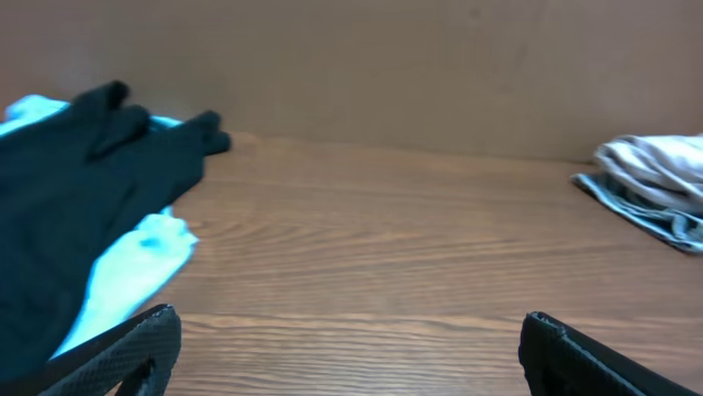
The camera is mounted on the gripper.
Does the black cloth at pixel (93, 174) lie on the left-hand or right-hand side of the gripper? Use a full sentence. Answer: With respect to the fingers, the black cloth at pixel (93, 174) is located on the left.
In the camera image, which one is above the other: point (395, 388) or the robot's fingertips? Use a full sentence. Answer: The robot's fingertips appear above point (395, 388) in the camera image.
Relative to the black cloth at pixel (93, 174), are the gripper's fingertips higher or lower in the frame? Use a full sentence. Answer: The gripper's fingertips are lower in the frame.
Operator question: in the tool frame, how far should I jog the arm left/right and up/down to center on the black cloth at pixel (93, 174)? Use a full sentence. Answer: Aligning the claw with the black cloth at pixel (93, 174) in the gripper frame takes 10.9 inches to the left and 2.8 inches down.
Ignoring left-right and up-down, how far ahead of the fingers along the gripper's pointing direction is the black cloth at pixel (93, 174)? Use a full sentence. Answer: Counting only the direction the gripper points, the black cloth at pixel (93, 174) is ahead of the jaw tips by 11.0 inches.
